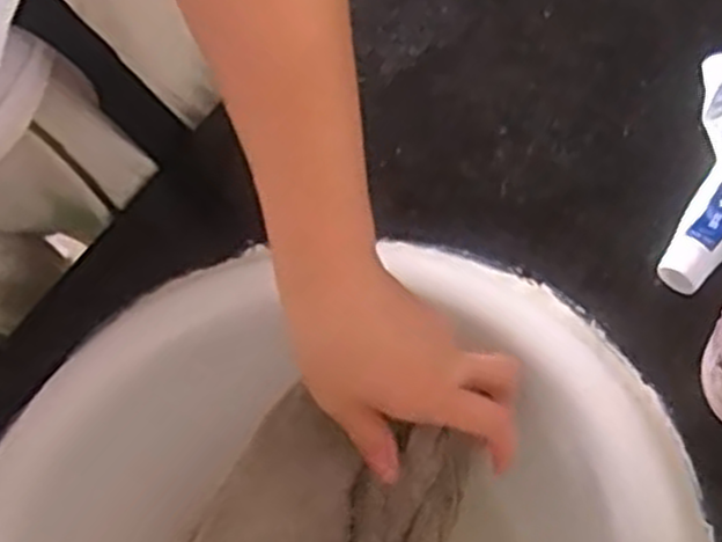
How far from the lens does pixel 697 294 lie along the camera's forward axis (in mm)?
504

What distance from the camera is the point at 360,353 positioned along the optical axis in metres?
0.44

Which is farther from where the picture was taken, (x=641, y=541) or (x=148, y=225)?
(x=148, y=225)

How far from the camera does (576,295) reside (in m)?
0.53

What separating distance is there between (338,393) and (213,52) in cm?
16.7

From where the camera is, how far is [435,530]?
489 millimetres

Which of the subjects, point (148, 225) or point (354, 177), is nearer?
point (354, 177)

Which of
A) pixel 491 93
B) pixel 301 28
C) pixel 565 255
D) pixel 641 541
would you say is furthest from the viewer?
pixel 491 93

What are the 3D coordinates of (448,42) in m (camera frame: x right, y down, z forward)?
(0.063, -0.158, 0.621)

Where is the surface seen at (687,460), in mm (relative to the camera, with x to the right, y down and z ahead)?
(184, 108, 472)

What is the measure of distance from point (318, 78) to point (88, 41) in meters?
0.18

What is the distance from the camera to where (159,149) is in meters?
0.62

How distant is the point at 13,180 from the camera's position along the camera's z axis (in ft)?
1.81

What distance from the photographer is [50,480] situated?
0.56 m

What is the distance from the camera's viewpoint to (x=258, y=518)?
0.46m

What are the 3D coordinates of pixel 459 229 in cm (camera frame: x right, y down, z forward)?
(6.4, -2.6, 56.1)

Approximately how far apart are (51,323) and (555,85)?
1.174 feet

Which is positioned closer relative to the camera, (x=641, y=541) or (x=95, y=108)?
(x=641, y=541)

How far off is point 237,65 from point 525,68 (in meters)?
0.26

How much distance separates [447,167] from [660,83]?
152mm

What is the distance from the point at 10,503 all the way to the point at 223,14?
314 millimetres

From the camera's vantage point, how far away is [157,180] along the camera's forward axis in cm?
63.9

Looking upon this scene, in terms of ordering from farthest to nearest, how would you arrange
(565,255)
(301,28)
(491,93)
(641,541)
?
(491,93) → (565,255) → (641,541) → (301,28)
